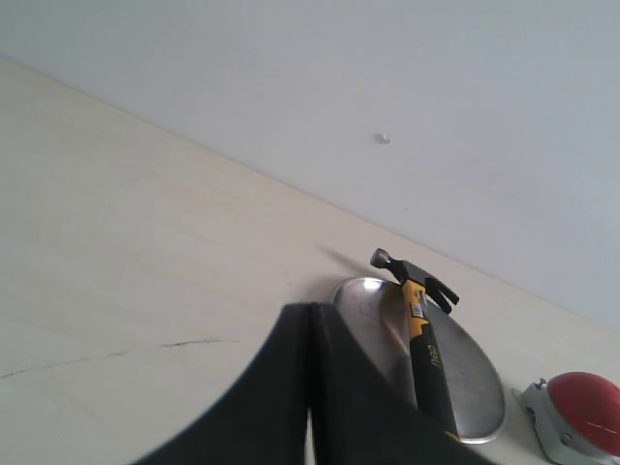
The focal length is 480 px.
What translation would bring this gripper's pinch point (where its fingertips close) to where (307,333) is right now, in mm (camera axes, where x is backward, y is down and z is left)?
(22, -7, 2)

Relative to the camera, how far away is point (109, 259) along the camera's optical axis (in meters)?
0.404

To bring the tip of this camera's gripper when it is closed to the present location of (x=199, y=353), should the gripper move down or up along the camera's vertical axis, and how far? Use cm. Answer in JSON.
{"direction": "down", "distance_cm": 7.7}

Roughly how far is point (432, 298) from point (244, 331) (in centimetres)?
24.5

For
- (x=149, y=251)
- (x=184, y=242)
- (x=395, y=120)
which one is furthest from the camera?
(x=395, y=120)

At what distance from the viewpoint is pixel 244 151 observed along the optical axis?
662 millimetres

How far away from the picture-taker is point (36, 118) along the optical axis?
20.89 inches

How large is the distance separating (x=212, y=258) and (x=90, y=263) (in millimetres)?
114

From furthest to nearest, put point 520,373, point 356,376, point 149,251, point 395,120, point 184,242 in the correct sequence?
1. point 395,120
2. point 520,373
3. point 184,242
4. point 149,251
5. point 356,376

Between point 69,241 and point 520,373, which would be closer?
point 69,241

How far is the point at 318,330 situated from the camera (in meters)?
0.099

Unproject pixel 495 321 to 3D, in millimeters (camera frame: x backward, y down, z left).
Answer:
(-633, 146, -247)

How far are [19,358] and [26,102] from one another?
361 millimetres

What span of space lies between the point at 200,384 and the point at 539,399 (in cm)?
34.2

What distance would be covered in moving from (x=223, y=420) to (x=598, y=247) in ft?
2.537

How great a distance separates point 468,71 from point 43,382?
21.23 inches

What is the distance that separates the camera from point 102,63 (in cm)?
61.1

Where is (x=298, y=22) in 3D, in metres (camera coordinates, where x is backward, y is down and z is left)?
(-0.571, -0.224, 0.011)

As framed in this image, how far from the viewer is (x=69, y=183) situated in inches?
18.24

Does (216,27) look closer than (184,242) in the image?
No

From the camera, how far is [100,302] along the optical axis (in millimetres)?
361

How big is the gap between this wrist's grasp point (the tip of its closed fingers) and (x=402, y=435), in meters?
0.056

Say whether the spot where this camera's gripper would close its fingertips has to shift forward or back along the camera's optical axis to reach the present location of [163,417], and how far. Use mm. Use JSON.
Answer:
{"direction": "forward", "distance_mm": 190}

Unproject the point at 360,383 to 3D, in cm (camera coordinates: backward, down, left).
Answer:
(-8.0, 2.9, -0.9)

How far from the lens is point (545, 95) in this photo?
23.55 inches

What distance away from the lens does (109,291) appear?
0.375m

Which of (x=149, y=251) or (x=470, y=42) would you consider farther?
(x=470, y=42)
